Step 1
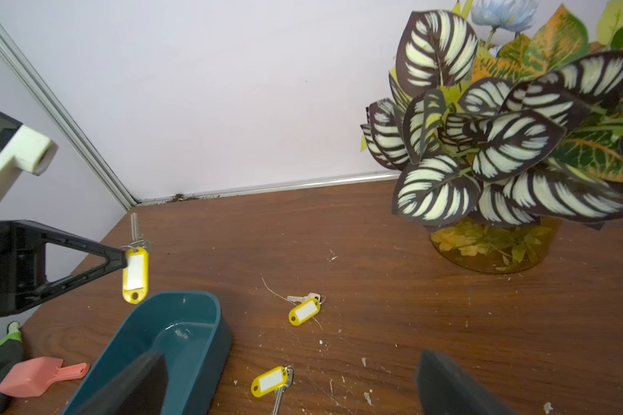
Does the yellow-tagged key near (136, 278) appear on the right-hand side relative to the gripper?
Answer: No.
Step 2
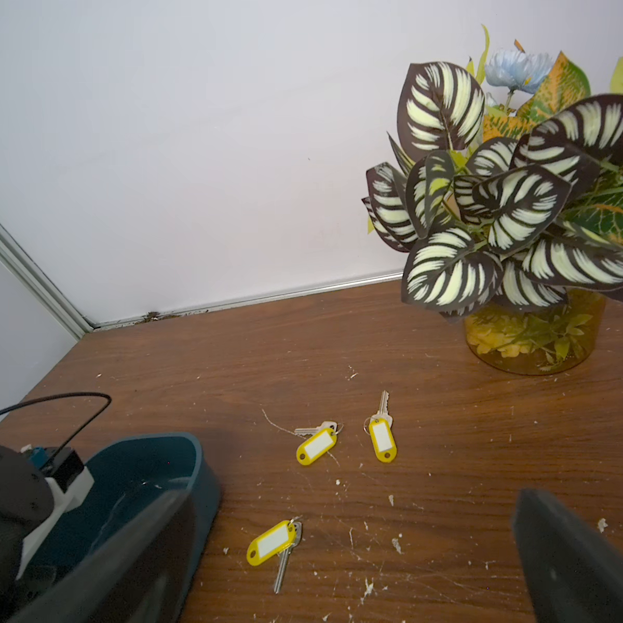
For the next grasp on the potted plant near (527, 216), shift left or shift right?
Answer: Right.
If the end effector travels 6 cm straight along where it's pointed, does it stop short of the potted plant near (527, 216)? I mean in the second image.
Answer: Yes.
